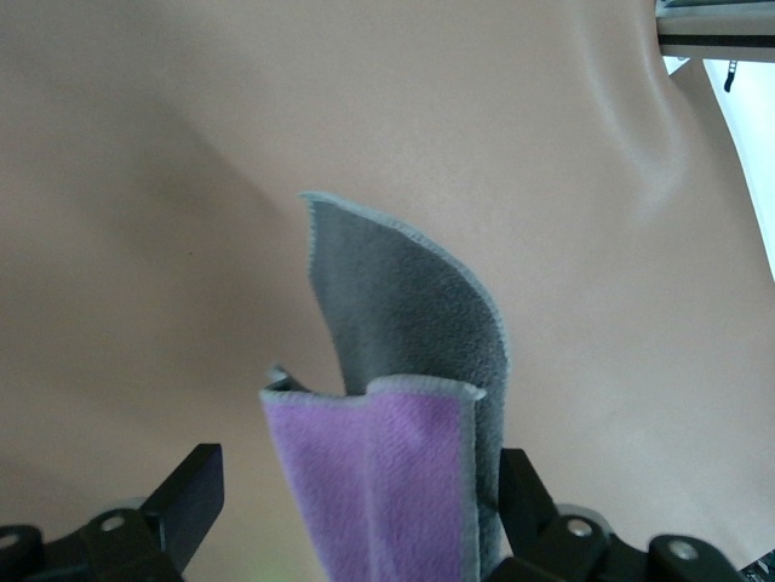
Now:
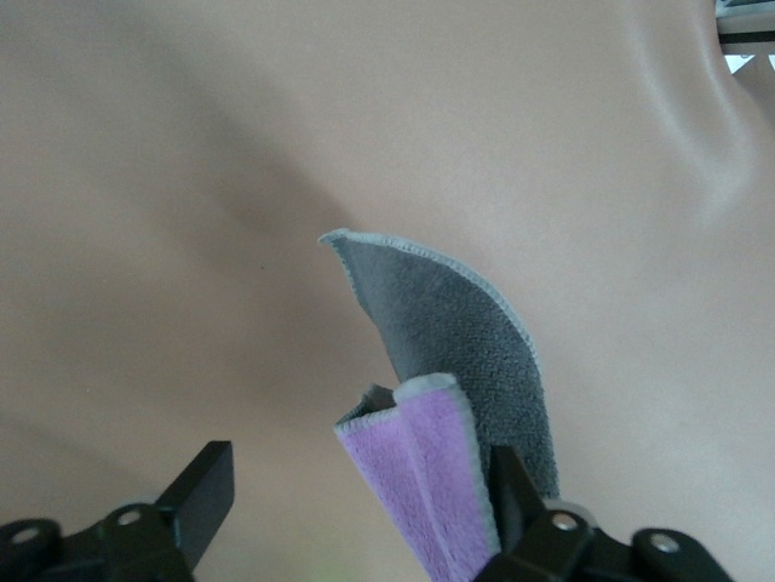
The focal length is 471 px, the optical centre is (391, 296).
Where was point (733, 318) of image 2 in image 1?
[662, 312]
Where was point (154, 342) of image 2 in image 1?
[70, 330]
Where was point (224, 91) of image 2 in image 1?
[145, 59]
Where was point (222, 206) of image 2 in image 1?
[145, 185]
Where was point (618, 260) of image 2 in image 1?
[557, 254]
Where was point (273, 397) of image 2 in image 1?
[204, 388]
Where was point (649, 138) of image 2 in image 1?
[590, 134]
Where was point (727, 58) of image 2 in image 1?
[665, 59]
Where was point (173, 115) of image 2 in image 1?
[86, 82]
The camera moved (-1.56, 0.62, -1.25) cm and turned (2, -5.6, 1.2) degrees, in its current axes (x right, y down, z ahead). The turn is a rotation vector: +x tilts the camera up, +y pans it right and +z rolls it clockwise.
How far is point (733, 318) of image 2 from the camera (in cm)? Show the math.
Match in image 1: (662, 312)
Lens distortion: small
Corrected for the turn = (662, 312) rotated by (-2, 5.6, -1.2) degrees = (728, 324)
Parallax in y = 324 - 318 = 6 px, too small to triangulate
Depth by eye ≈ 57.2 cm
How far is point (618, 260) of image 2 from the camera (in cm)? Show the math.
Match in image 1: (557, 254)
Lens distortion: small
Corrected for the turn = (557, 254) rotated by (-2, 5.6, -1.2) degrees = (609, 265)
Parallax in x = 609 - 618 = -9 px, too small to triangulate
Depth by eye ≈ 51.2 cm
